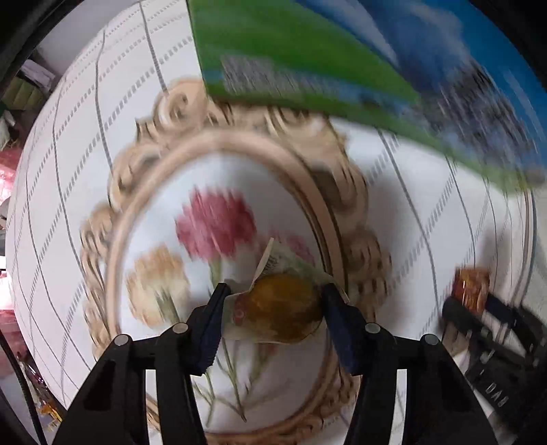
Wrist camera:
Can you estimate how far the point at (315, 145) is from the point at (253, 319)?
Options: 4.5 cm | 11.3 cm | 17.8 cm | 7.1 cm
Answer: 11.3 cm
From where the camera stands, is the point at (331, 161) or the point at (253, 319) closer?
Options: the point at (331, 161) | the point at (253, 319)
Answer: the point at (253, 319)
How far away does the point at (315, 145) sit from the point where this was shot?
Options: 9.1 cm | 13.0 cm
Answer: 13.0 cm
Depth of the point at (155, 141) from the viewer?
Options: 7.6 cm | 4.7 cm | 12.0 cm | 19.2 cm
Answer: 12.0 cm
